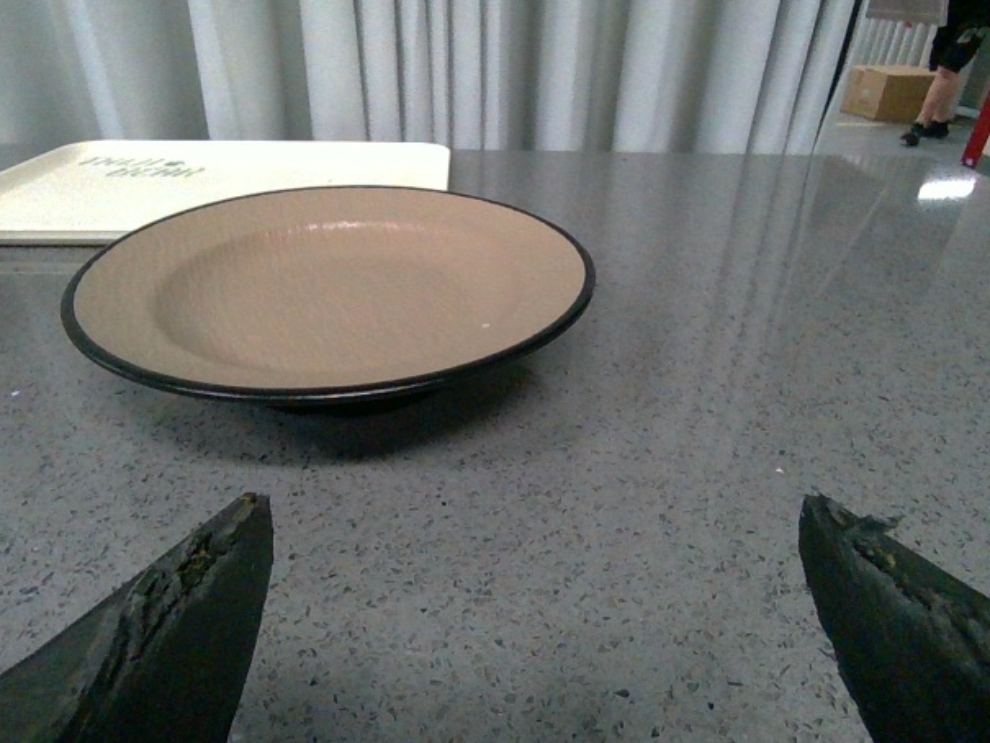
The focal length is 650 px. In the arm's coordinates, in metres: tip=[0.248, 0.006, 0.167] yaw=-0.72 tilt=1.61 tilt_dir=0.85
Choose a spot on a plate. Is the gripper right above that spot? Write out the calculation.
Plate: at (308, 298)
Spot straight below the gripper: below the picture
Error right in the picture ~ -0.090 m
Error up in the picture ~ 0.226 m
Picture right, in the arm's axes = (cos(yaw), sin(yaw)) = (cos(-0.72), sin(-0.72)) = (0.752, -0.659)
Picture up, in the arm's axes = (-sin(yaw), cos(yaw)) = (0.659, 0.752)
Move = error right * picture right + error up * picture up = -0.090 * (0.752, -0.659) + 0.226 * (0.659, 0.752) = (0.081, 0.229) m
New position = tip + move = (0.248, 0.006) + (0.081, 0.229) = (0.329, 0.235) m
Distance to move = sqrt(0.081**2 + 0.229**2) = 0.243 m
Lined up (within 0.02 m)? 0.243 >= 0.02, so no
